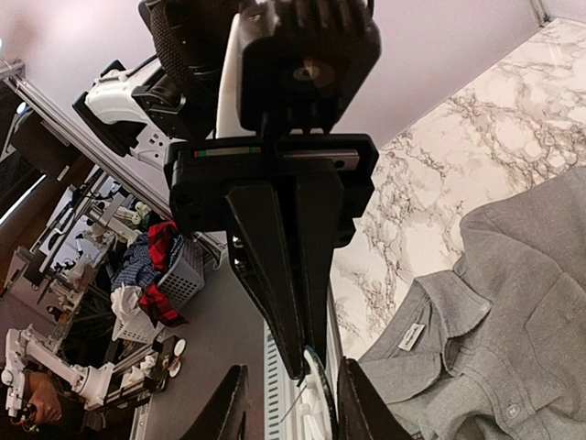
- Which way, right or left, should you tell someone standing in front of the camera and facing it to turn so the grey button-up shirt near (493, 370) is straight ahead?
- left
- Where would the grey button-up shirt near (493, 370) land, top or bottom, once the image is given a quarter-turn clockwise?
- bottom
